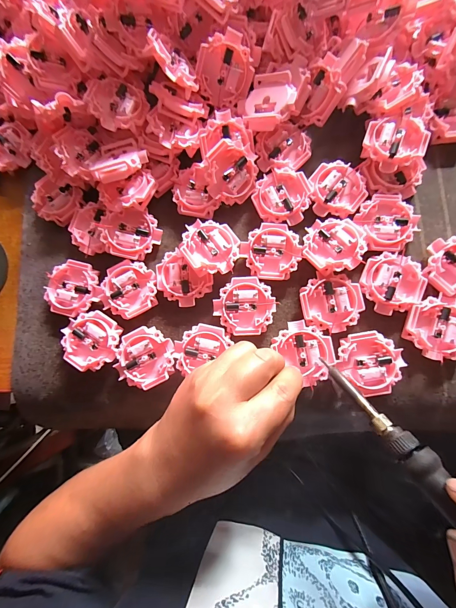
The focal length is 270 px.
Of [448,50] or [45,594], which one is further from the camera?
[448,50]

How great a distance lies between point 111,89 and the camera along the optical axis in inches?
9.98

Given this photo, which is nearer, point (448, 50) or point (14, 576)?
point (14, 576)

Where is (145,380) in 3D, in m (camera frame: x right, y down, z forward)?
(-0.074, 0.069, 0.247)

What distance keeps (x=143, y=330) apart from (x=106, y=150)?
0.599ft

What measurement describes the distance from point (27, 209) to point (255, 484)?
39.7 centimetres

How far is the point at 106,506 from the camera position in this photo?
211 millimetres

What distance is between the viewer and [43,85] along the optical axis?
255 mm

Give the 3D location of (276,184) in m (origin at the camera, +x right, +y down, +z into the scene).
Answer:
(0.046, -0.113, 0.258)

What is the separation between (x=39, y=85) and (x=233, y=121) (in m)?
0.18

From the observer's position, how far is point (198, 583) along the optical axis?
0.679 ft

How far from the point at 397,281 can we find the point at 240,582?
273mm

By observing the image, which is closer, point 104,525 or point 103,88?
point 104,525

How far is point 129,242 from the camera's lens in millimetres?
258

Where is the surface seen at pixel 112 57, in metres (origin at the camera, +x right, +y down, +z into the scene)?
(-0.101, -0.216, 0.240)

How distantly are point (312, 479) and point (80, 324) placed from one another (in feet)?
1.06

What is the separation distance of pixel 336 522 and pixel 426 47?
474 millimetres

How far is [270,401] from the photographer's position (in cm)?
17.3

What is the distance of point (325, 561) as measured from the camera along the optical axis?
0.789 feet

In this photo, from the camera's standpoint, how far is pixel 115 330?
25.4 cm

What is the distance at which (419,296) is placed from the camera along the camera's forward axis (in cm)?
23.8
